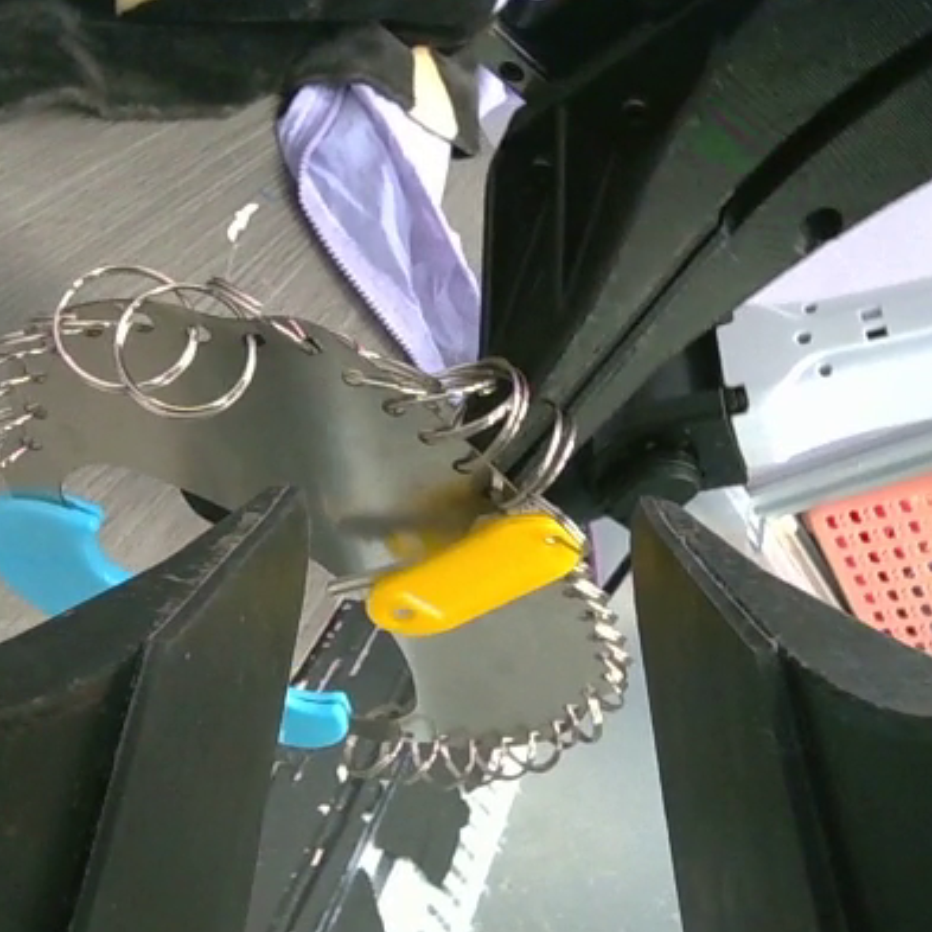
Query: In this frame rotated by 180 degrees, is the yellow-tagged key seen at (475, 570) to the left or right of the sky-blue fob seen at (43, 549)?
Result: left
Query: If this shot were displayed mirrored, like a selfie preview, is the sky-blue fob seen at (43, 549) on the left or right of the yellow-tagged key seen at (475, 570)?
Result: right
